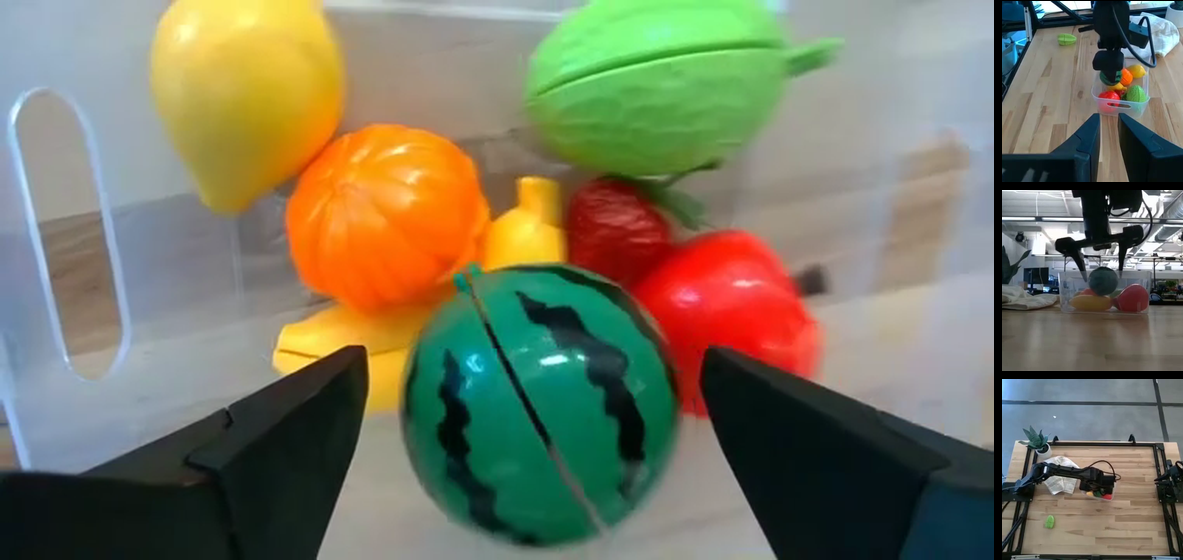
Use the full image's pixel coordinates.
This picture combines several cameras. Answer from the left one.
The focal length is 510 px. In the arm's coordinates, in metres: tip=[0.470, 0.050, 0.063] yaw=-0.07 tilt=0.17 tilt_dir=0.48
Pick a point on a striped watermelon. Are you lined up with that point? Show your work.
Striped watermelon: pixel (534, 395)
Where the gripper would land: (547, 373)
Gap right in the image ≈ -0.006 m
Gap up in the image ≈ 0.003 m
Image right, in the arm's axes = (cos(yaw), sin(yaw)) = (cos(-0.07), sin(-0.07)) = (0.998, -0.070)
Image up, in the arm's axes = (-sin(yaw), cos(yaw)) = (0.070, 0.998)
Move = gap right × image right + gap up × image up = -0.006 × (0.998, -0.070) + 0.003 × (0.070, 0.998) = (-0.006, 0.003) m
Target = tip + move = (0.470, 0.050) + (-0.006, 0.003) = (0.464, 0.053) m
Length of the move = √((-0.006)² + 0.003²) = 0.007 m
Lined up (within 0.02 m)? 0.007 < 0.02, so yes
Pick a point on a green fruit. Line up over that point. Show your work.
Green fruit: pixel (661, 77)
Where the gripper would land: (547, 373)
Gap right in the image ≈ 0.029 m
Gap up in the image ≈ 0.063 m
Image right, in the arm's axes = (cos(yaw), sin(yaw)) = (cos(-0.07), sin(-0.07)) = (0.998, -0.070)
Image up, in the arm's axes = (-sin(yaw), cos(yaw)) = (0.070, 0.998)
Move = gap right × image right + gap up × image up = 0.029 × (0.998, -0.070) + 0.063 × (0.070, 0.998) = (0.033, 0.061) m
Target = tip + move = (0.470, 0.050) + (0.033, 0.061) = (0.503, 0.111) m
Length of the move = √(0.033² + 0.061²) = 0.069 m
Lined up already (within 0.02 m)? 0.069 ≥ 0.02, so no
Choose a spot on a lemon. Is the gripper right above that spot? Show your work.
Lemon: pixel (249, 85)
Where the gripper would land: (547, 373)
Gap right in the image ≈ -0.064 m
Gap up in the image ≈ 0.062 m
Image right, in the arm's axes = (cos(yaw), sin(yaw)) = (cos(-0.07), sin(-0.07)) = (0.998, -0.070)
Image up, in the arm's axes = (-sin(yaw), cos(yaw)) = (0.070, 0.998)
Move = gap right × image right + gap up × image up = -0.064 × (0.998, -0.070) + 0.062 × (0.070, 0.998) = (-0.060, 0.066) m
Target = tip + move = (0.470, 0.050) + (-0.060, 0.066) = (0.410, 0.116) m
Length of the move = √((-0.060)² + 0.066²) = 0.089 m
Lined up (within 0.02 m)? 0.089 ≥ 0.02, so no
